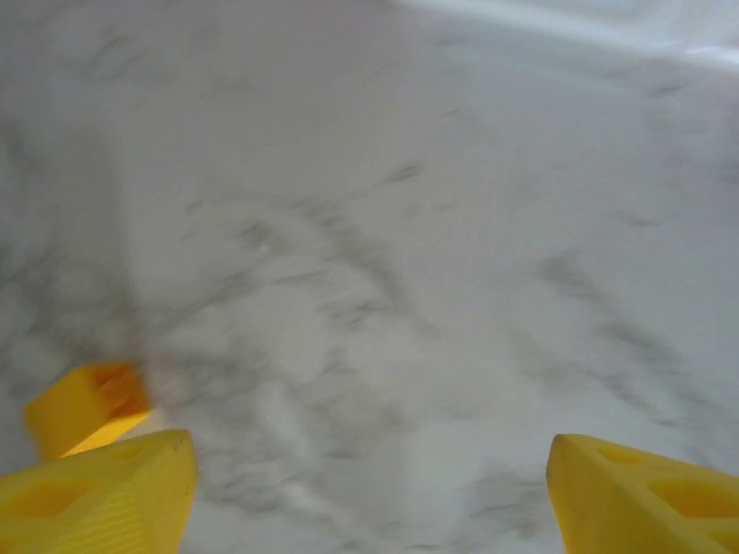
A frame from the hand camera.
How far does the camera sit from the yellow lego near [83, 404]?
Roughly 209 mm.

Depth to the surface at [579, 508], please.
Roughly 80 mm from the viewpoint.

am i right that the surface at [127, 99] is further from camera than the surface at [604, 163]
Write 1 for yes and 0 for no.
1

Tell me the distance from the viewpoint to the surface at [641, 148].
Somewhere near 207 mm.

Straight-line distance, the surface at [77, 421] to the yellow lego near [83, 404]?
They're about 8 mm apart.

